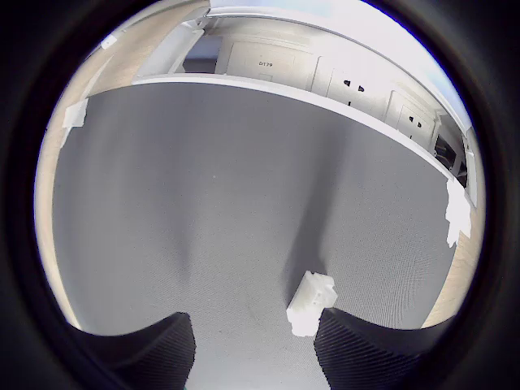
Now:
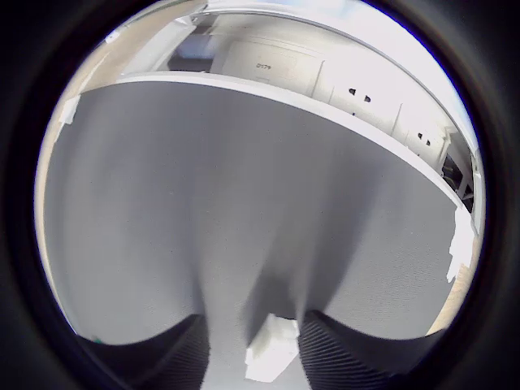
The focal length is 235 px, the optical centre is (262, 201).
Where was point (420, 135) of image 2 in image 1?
[411, 118]
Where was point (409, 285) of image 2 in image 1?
[413, 245]
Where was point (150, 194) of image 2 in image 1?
[193, 181]
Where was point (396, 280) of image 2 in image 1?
[401, 239]
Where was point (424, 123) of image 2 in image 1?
[415, 107]
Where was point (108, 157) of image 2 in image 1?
[140, 152]
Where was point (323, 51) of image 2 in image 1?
[319, 48]
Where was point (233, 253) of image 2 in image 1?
[272, 223]
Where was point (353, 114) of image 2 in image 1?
[349, 103]
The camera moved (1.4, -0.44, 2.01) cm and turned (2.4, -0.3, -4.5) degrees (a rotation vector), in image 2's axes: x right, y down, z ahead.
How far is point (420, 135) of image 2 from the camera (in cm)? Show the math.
Same point in image 1: (411, 118)
Lens distortion: too large to triangulate
Estimated depth ≈ 16.8 cm
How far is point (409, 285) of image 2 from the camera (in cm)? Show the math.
Same point in image 1: (413, 245)
Lens distortion: too large to triangulate
Estimated depth ≈ 7.5 cm
